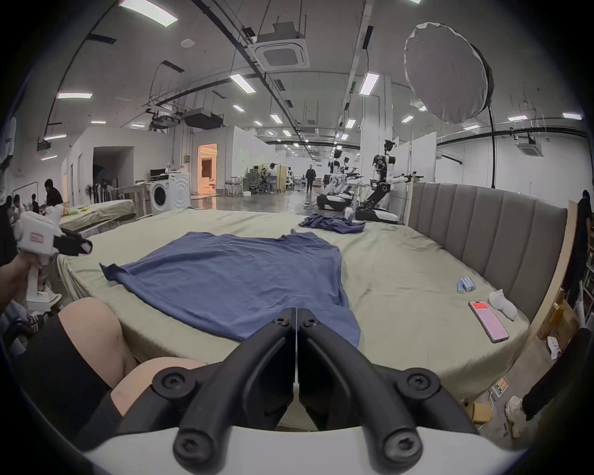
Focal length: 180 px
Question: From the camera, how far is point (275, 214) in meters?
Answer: Around 1.23 metres

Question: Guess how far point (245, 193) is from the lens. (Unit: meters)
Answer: Around 6.46 metres

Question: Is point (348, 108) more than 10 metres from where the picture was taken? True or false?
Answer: False

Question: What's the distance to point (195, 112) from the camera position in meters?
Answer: Around 4.88 metres

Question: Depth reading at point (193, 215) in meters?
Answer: Around 1.10 metres

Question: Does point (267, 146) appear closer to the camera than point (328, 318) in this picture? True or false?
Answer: False

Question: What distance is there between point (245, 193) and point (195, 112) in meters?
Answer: Around 3.99 metres

